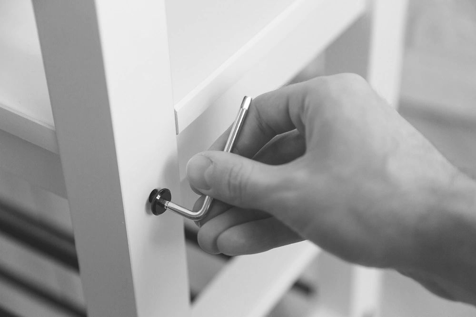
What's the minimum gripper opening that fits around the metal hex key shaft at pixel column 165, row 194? 0.024 m.
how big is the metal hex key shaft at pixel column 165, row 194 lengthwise 0.070 m.
